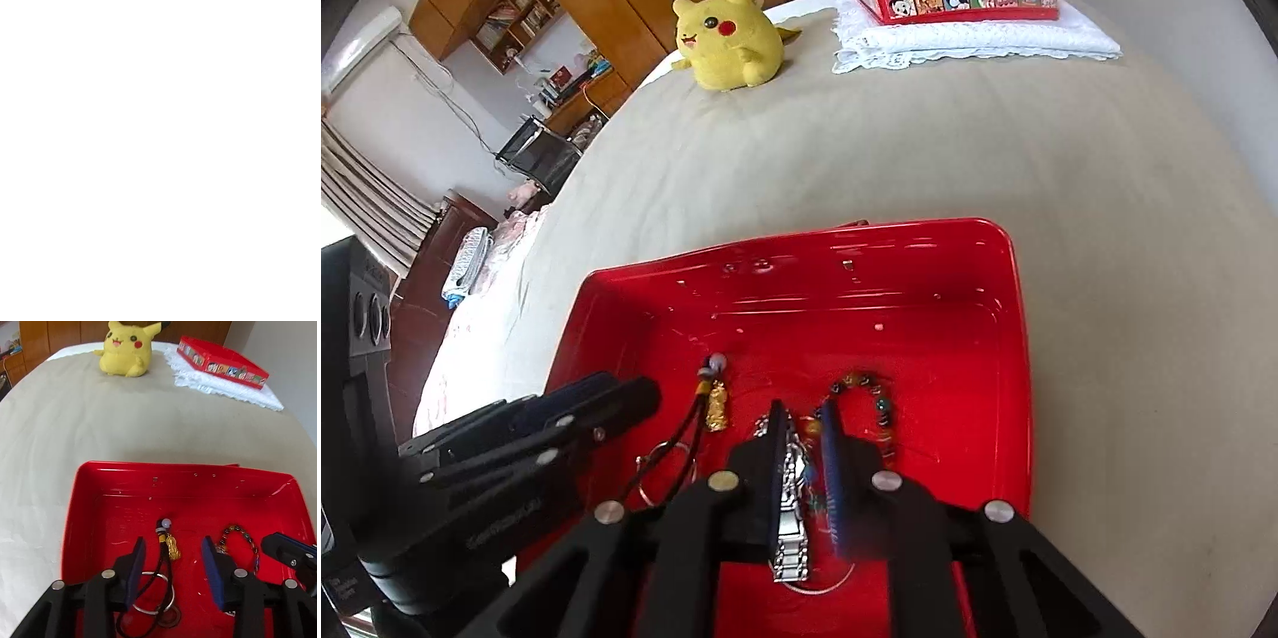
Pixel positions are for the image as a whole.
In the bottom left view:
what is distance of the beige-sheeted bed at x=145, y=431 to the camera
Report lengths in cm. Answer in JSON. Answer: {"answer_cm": 27.4}
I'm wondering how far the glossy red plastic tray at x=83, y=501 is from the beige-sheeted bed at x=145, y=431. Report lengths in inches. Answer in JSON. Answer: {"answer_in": 6.5}
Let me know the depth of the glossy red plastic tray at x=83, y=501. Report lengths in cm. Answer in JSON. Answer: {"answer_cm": 15.1}
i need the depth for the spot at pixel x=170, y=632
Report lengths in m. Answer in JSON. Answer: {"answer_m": 0.127}
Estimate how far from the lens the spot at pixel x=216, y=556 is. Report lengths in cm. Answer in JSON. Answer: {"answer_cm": 8.6}
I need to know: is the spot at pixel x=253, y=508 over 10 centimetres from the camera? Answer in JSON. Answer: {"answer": true}
